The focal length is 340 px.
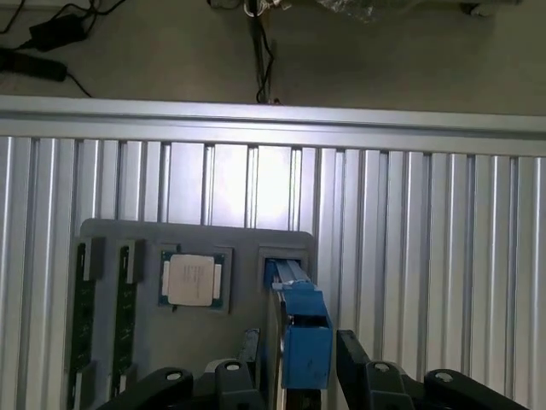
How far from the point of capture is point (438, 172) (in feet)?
1.006

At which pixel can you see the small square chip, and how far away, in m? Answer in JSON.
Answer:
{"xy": [192, 281], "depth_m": 0.279}

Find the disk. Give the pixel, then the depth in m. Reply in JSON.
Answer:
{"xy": [297, 329], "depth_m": 0.140}

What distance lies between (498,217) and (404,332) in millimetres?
137

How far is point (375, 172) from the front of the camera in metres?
0.306

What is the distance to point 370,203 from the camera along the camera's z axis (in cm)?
30.5

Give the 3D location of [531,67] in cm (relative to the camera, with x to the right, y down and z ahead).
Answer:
(94.9, -51.9, 121.4)

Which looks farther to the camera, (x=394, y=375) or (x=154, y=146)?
(x=154, y=146)

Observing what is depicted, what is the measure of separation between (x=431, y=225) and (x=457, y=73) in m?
1.160

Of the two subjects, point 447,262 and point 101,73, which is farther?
point 101,73

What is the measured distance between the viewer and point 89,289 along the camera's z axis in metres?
0.280

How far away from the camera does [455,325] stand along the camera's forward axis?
0.988ft

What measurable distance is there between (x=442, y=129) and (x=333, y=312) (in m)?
0.194

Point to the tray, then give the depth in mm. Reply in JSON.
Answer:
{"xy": [171, 235], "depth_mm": 292}

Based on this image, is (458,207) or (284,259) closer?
(284,259)

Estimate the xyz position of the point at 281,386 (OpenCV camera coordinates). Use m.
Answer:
(0.004, 0.075, 0.141)

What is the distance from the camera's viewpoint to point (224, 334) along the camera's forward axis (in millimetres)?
290

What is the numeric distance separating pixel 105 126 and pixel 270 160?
15.3 centimetres

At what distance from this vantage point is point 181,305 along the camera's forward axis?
28.6 centimetres

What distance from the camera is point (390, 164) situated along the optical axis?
30.6 cm
